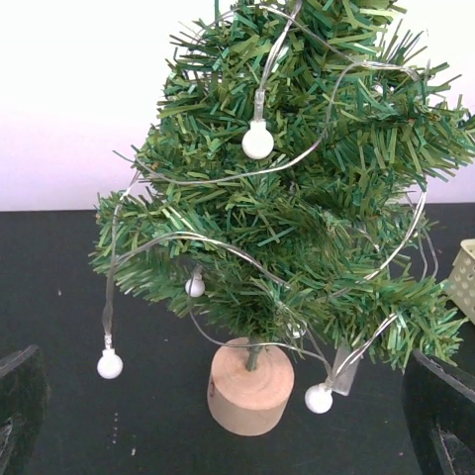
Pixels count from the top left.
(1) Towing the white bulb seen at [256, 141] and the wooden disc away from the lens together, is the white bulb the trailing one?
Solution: yes
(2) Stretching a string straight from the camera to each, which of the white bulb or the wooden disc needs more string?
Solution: the wooden disc
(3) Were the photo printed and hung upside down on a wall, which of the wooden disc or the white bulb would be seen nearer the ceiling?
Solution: the wooden disc
